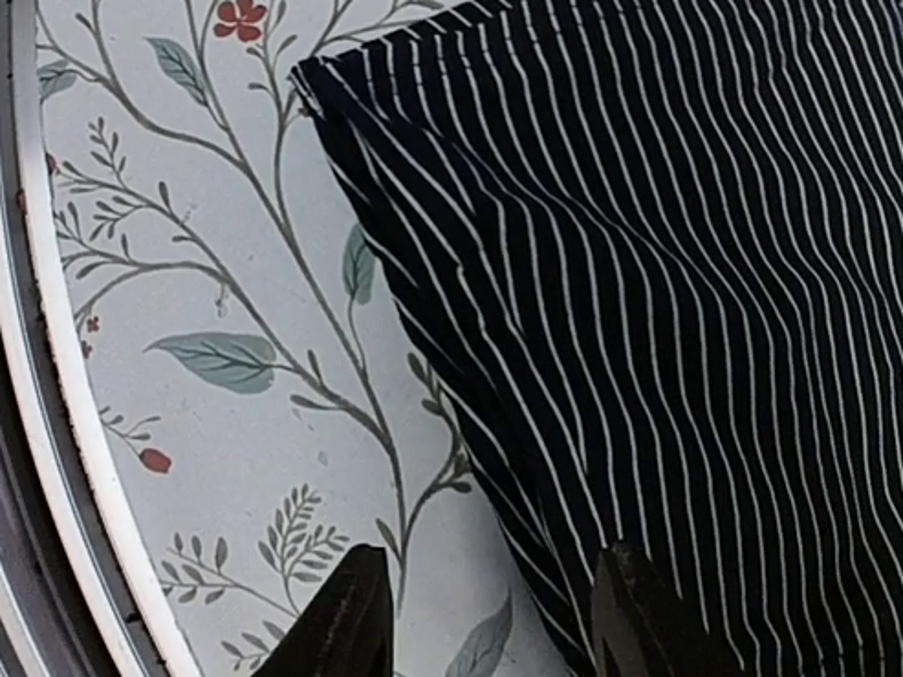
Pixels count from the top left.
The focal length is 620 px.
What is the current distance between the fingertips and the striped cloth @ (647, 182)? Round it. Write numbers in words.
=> eleven centimetres
